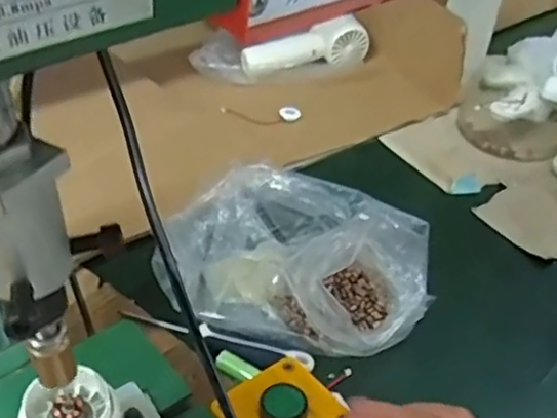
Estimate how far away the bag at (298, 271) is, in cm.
53.8
